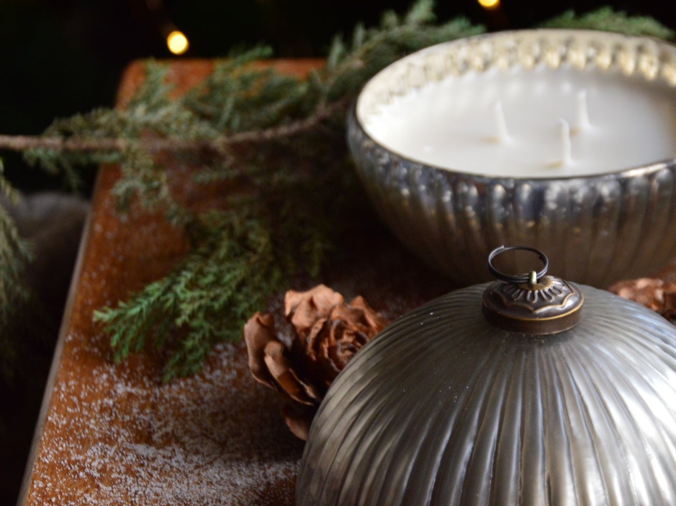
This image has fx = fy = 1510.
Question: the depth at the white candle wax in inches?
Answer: 23.1 inches

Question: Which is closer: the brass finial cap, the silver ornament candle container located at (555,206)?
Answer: The brass finial cap

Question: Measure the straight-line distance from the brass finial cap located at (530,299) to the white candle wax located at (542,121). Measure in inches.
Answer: 6.8 inches

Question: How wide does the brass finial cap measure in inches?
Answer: 1.1 inches

